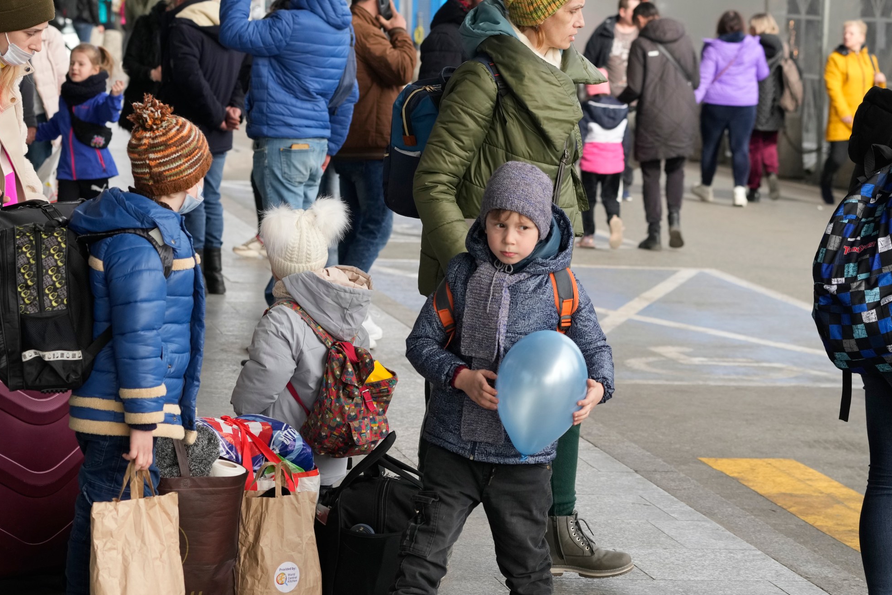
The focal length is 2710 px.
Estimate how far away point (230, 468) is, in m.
8.16
